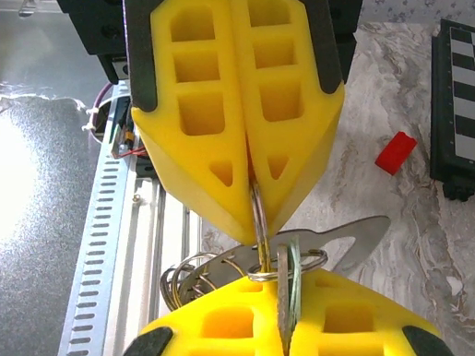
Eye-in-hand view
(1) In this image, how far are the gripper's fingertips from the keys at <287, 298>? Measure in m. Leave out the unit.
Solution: 0.022
